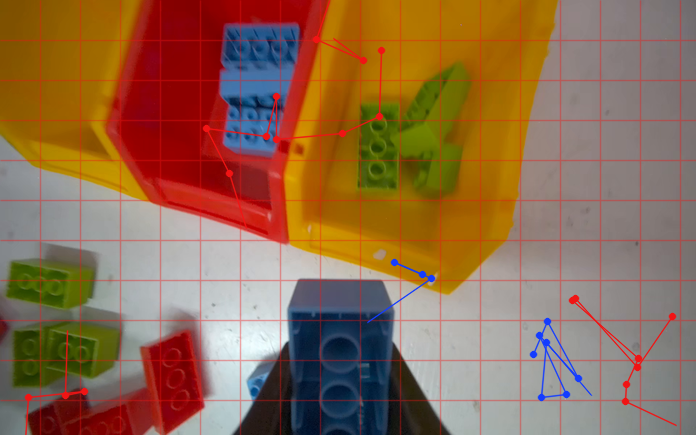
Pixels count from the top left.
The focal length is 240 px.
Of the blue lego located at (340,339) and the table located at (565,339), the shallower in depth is the blue lego.
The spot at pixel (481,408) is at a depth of 19.3 cm.
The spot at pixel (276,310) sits 21.6 cm from the camera.
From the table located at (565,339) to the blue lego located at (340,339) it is 21.5 cm.
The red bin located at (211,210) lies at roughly 18.8 cm from the camera.
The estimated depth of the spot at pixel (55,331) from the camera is 21.6 cm.
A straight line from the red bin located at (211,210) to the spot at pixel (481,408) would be 25.8 cm long.
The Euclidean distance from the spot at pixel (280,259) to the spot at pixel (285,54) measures 15.9 cm.
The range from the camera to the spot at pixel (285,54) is 19.6 cm.
